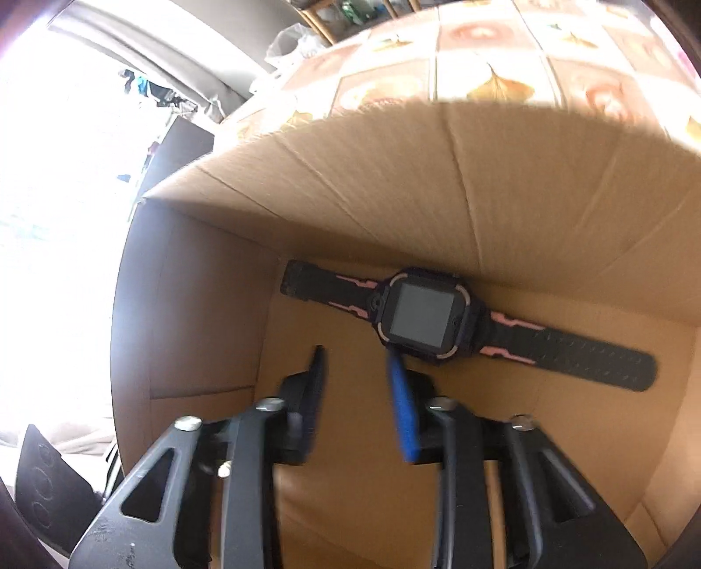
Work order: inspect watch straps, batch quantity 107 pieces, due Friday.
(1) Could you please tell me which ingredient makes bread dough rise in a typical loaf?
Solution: Yeast
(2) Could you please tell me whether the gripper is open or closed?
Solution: It is open.
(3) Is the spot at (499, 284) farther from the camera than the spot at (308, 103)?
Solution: No
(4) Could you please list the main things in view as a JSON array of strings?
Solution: ["smartwatch", "cardboard box", "gripper fingers", "patterned tablecloth"]
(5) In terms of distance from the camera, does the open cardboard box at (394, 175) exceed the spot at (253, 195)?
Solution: No
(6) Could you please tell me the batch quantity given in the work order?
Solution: 107 pieces
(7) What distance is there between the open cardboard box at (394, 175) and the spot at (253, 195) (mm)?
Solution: 58
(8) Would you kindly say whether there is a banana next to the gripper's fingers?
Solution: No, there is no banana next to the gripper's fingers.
